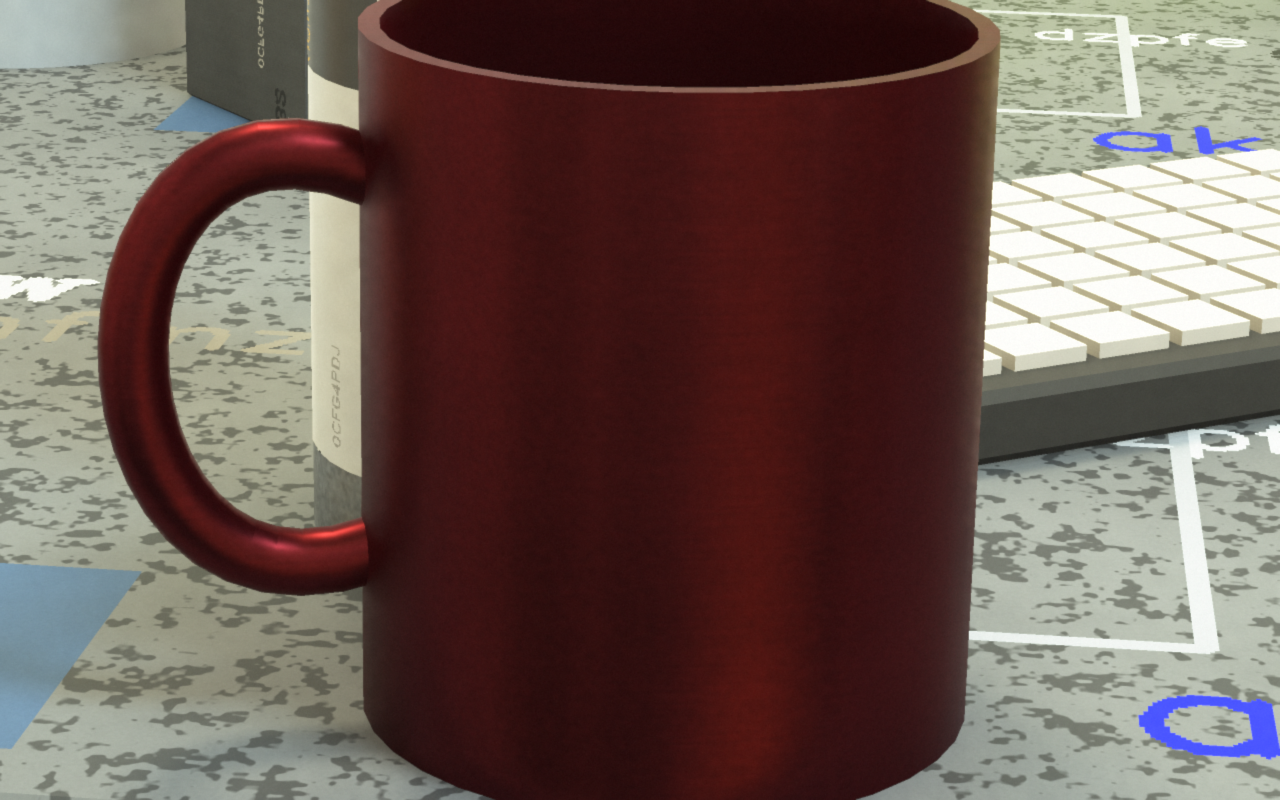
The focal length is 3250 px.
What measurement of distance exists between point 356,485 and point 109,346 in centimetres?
8.9

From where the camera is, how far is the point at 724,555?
430 mm

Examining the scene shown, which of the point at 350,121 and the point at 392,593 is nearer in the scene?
the point at 392,593

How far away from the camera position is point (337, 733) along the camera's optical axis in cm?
46.8

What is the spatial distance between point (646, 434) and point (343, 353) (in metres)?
0.113

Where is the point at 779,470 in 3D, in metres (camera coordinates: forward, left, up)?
(0.428, -0.018, -0.009)

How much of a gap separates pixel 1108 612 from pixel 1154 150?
0.326 m

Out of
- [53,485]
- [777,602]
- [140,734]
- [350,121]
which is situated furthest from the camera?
[53,485]

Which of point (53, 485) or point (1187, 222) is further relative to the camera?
point (1187, 222)

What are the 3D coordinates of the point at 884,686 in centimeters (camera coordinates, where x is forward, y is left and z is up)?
(44.7, -3.4, -3.9)

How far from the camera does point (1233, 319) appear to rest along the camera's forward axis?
61.9cm

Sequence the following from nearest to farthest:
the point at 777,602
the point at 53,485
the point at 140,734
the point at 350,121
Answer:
the point at 777,602 → the point at 140,734 → the point at 350,121 → the point at 53,485

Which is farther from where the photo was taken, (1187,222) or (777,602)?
(1187,222)

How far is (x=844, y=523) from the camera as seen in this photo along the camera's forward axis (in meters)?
0.435

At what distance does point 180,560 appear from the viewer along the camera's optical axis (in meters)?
0.533

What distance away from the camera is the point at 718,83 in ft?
1.631

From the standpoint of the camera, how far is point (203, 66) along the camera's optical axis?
85.4cm

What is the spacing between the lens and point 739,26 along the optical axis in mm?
494

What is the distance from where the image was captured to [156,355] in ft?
1.476

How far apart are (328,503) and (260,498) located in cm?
2.7

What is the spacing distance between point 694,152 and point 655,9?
8.6cm

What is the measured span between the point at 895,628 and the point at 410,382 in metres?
0.074

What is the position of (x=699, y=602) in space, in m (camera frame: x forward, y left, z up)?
(0.432, -0.008, -0.027)
